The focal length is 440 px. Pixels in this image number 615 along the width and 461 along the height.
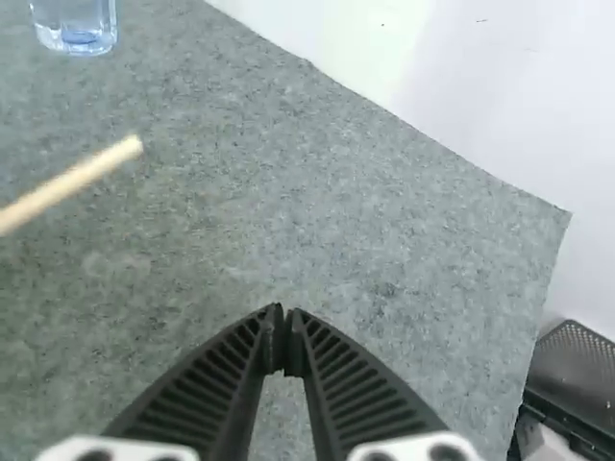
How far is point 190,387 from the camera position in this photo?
0.09 meters

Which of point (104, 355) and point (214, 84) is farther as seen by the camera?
point (214, 84)

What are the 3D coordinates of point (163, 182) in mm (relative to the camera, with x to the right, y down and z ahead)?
(-90, -29, 282)

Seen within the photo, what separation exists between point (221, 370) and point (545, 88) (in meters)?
0.38

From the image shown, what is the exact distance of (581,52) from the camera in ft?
1.12

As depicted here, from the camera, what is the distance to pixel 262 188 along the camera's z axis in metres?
0.30

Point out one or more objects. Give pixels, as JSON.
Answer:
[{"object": "clear glass", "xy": [75, 22]}]

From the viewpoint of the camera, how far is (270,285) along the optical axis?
0.26 metres

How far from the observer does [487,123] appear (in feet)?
1.33

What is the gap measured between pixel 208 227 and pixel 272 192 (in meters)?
0.05

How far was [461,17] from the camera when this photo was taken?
37.5cm

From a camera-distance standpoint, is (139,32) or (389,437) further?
(139,32)

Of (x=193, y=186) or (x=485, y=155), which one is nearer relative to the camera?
(x=193, y=186)

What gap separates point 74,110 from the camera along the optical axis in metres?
0.30

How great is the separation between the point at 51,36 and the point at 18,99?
69mm

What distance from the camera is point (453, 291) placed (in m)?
0.29

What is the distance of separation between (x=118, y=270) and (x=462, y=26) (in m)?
0.34

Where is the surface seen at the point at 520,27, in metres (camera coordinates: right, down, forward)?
(0.176, -0.163, 0.355)
